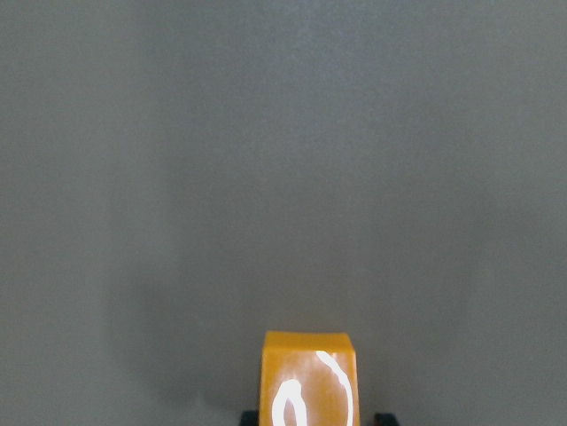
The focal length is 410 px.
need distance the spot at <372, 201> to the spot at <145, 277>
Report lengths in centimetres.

9.1 cm.

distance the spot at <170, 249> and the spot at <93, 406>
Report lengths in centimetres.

6.8 cm.

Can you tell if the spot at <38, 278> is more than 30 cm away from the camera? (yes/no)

No.

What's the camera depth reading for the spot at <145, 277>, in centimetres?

15.7 cm.

